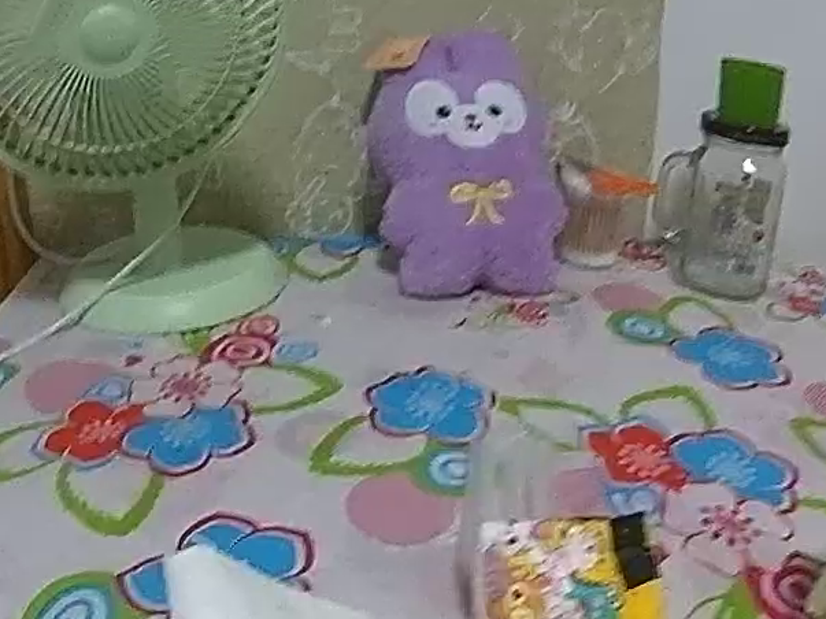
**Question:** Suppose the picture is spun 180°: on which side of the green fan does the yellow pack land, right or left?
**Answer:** Left

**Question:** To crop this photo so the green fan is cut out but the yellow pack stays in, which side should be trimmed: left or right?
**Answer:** Left

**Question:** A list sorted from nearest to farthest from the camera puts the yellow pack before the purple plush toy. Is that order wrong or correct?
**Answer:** Correct

